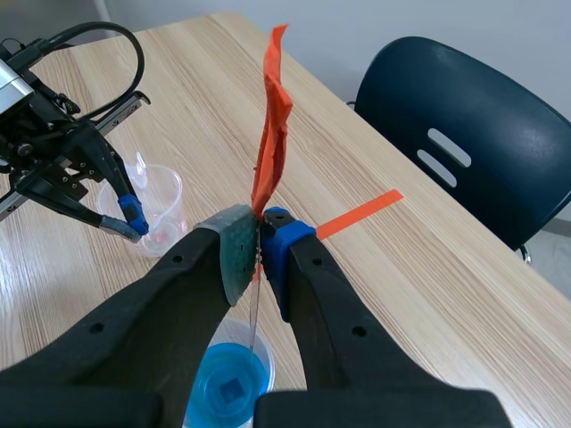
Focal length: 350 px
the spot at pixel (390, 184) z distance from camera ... 53.9 centimeters
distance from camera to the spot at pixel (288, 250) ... 9.8 centimeters
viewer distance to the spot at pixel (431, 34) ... 92.5 centimeters
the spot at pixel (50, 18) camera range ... 137.5 centimeters
